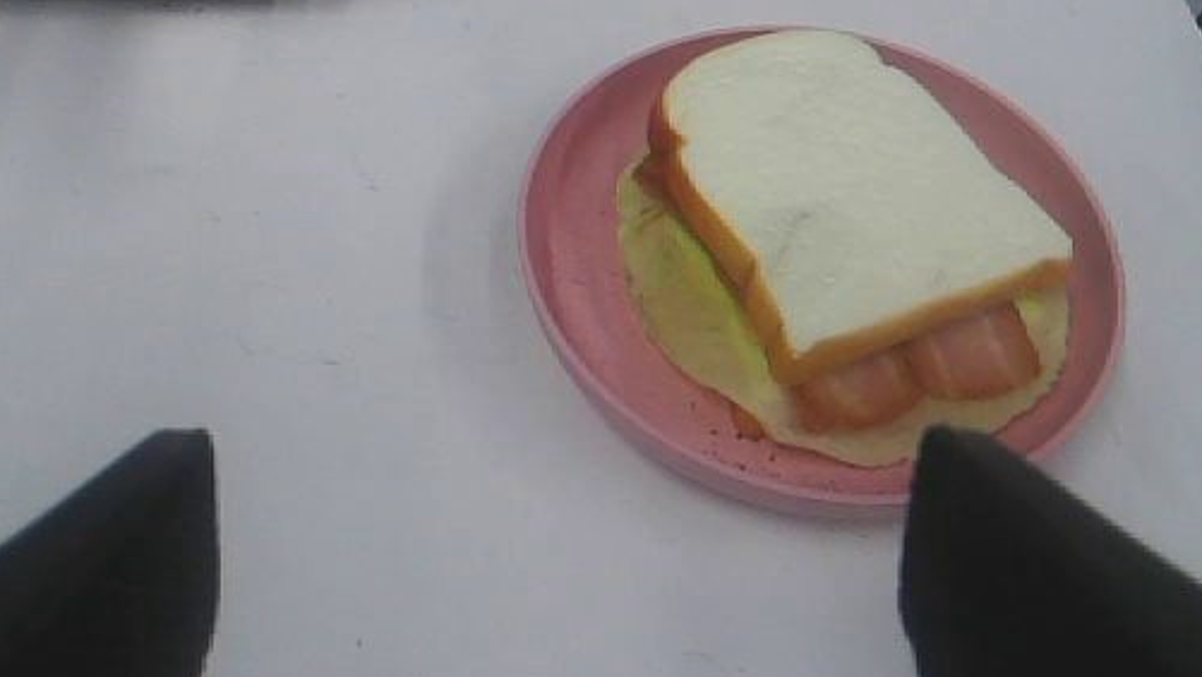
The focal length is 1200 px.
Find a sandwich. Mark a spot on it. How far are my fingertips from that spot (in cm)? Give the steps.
Where the fingertips would meet: pixel (568, 514), depth ~ 12.0 cm
Sandwich: pixel (836, 262), depth ~ 38.4 cm
Forward = object depth - fingertip depth = 38.4 - 12.0 = 26.4 cm
Right of the fingertips ~ 8.6 cm
Down from the fingertips ~ -1.2 cm
Distance = sqrt(forward**2 + right**2 + down**2) = sqrt(26.4**2 + 8.6**2 + (-1.2)**2) = 27.8 cm
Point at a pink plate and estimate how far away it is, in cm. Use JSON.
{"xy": [670, 416], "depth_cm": 39.6}
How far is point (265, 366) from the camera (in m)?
0.416
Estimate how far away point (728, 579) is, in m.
0.370
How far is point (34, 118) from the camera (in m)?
0.489
